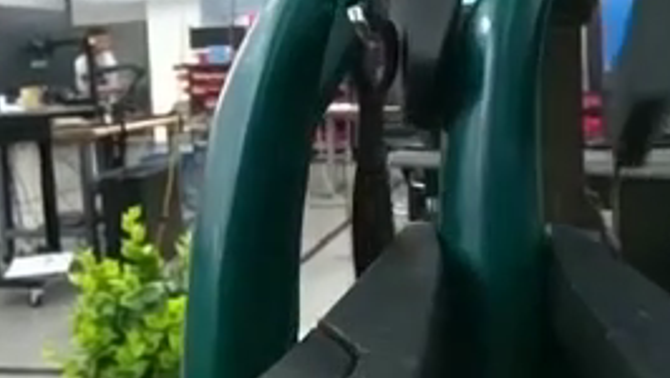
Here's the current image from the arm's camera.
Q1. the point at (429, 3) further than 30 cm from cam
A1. No.

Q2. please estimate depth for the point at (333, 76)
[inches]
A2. 4.2 in.

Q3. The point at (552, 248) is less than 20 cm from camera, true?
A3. Yes.

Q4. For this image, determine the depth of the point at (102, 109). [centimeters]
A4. 437.8 cm.

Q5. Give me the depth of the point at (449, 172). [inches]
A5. 3.8 in.

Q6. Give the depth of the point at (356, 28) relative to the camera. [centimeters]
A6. 10.8 cm.

